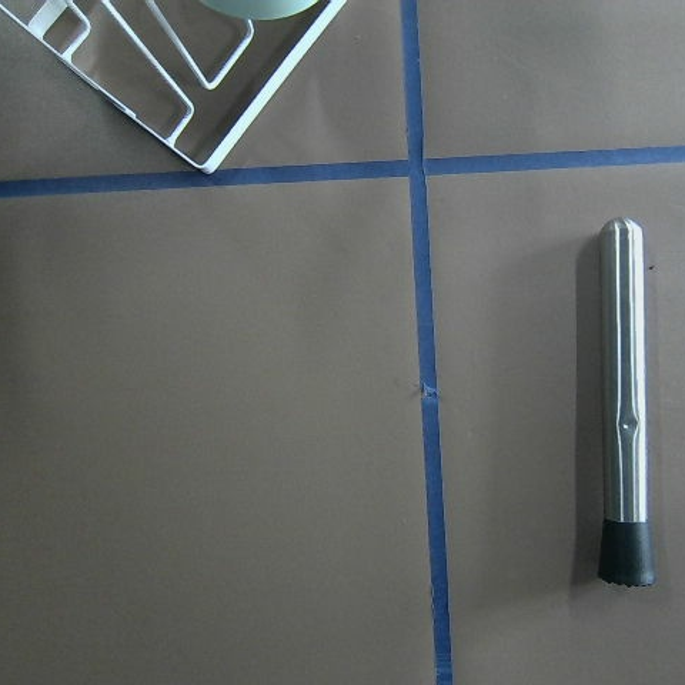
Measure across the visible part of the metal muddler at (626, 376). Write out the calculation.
Real size: about 20.7 cm
Edge pixels: (626, 219), (626, 584)
Size in pixels = 584 - 219 = 365 px
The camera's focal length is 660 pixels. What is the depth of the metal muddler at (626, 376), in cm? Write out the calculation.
Distance = focal length * real size / size in pixels = 660 * 20.7 / 365 = 37.4 cm
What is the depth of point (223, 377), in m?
0.392
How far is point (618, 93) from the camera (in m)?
0.396
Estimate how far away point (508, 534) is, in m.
0.395
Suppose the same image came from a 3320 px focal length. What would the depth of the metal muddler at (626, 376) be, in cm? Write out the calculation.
Distance = focal length * real size / size in pixels = 3320 * 20.7 / 365 = 188.3 cm
